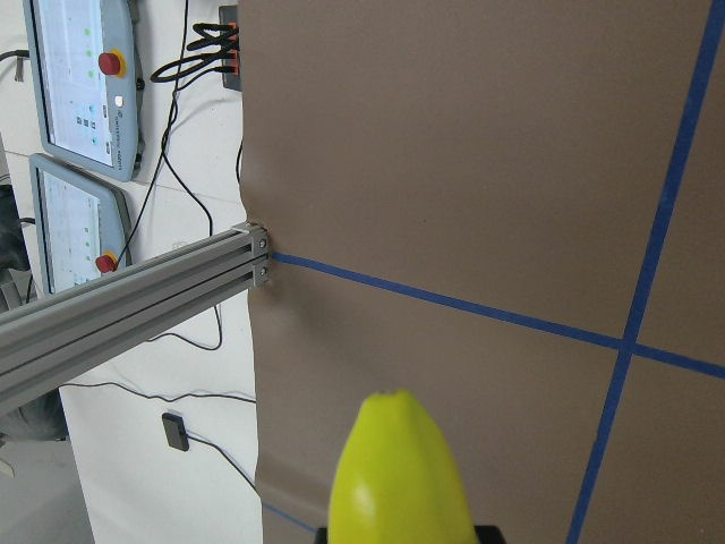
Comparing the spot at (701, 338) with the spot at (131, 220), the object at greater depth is the spot at (131, 220).
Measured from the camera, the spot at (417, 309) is fifty-two centimetres away.
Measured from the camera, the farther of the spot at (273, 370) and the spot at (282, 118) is the spot at (273, 370).
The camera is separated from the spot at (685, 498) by forty-four centimetres.
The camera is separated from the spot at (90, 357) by forty-two centimetres.
